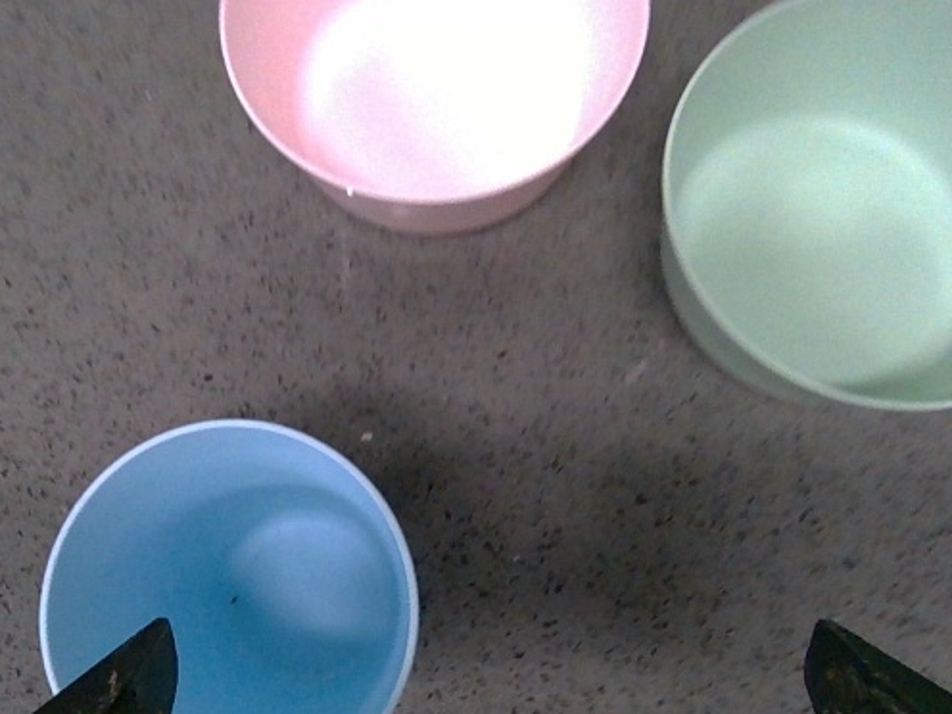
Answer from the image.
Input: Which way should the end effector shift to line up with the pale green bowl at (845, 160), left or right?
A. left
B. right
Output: B
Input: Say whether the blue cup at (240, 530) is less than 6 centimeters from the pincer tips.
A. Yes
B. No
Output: B
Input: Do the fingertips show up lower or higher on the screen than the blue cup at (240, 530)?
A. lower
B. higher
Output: A
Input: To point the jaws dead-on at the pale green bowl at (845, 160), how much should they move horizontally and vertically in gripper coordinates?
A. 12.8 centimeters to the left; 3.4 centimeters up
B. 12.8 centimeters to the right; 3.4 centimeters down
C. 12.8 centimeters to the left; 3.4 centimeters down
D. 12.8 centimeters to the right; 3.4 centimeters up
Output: D
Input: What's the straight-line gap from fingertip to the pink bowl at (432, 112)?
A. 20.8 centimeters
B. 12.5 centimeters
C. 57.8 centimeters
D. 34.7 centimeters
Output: A
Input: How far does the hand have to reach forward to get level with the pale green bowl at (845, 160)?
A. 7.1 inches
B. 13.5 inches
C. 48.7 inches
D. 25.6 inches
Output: A
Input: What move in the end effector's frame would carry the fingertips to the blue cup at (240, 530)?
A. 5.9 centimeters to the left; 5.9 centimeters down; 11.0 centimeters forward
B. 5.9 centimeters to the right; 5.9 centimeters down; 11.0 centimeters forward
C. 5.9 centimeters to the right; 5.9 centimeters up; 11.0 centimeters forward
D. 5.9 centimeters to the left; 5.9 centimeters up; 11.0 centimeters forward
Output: A
